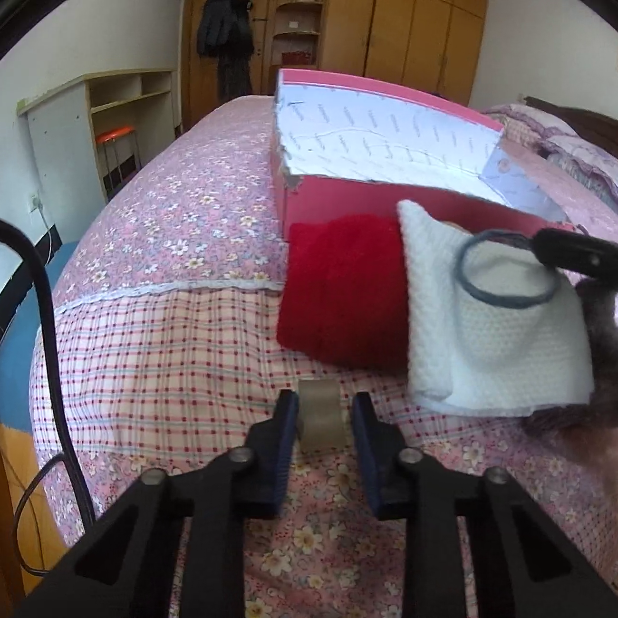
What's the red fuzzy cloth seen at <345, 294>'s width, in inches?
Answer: 2.2 in
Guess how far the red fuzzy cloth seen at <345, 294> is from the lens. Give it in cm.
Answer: Somewhere near 12.9 cm.
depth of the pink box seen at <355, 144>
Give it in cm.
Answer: 28.8 cm, roughly.
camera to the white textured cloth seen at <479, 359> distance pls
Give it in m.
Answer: Somewhere near 0.114 m.
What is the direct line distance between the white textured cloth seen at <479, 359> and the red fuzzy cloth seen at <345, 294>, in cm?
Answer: approx 6.7 cm
